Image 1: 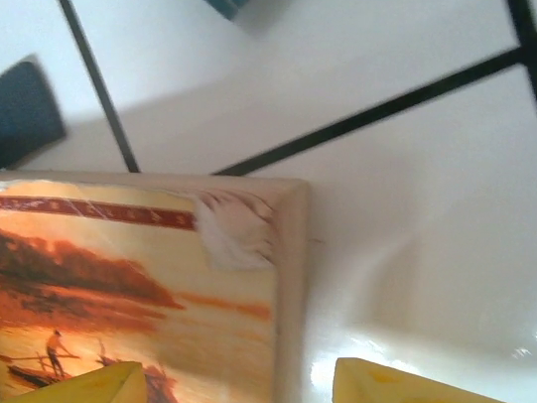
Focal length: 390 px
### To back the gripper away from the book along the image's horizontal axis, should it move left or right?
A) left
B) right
B

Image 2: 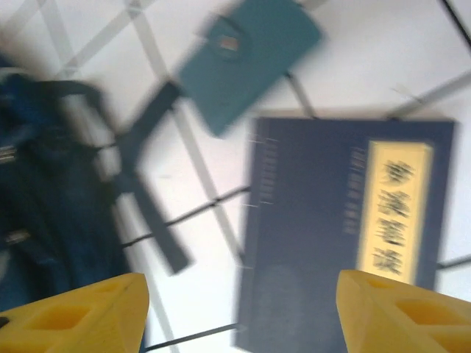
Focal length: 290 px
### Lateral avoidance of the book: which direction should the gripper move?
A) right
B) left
B

